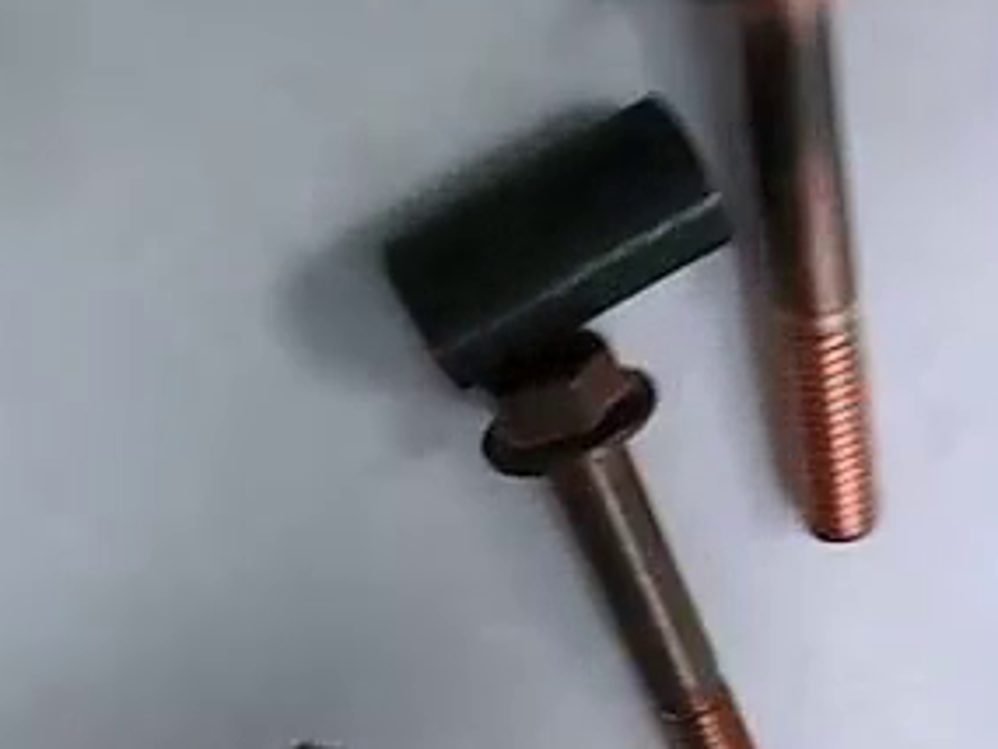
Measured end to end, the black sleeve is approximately 4 cm.
